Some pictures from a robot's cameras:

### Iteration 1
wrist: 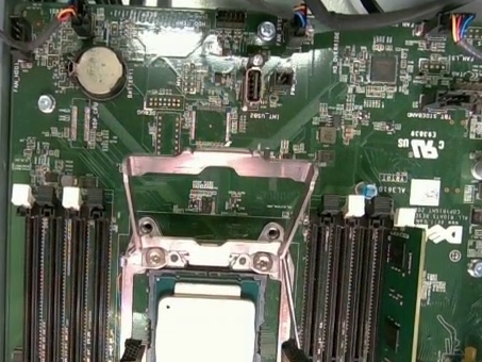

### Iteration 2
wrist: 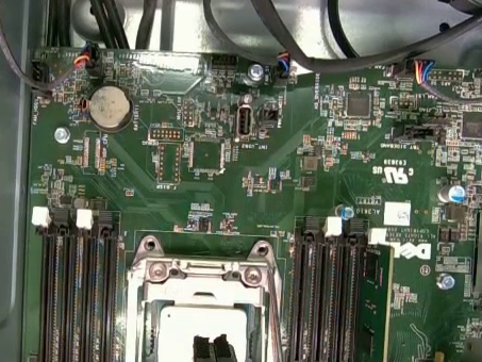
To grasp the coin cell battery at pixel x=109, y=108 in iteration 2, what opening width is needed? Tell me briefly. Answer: I'd put it at 2.0 centimeters.
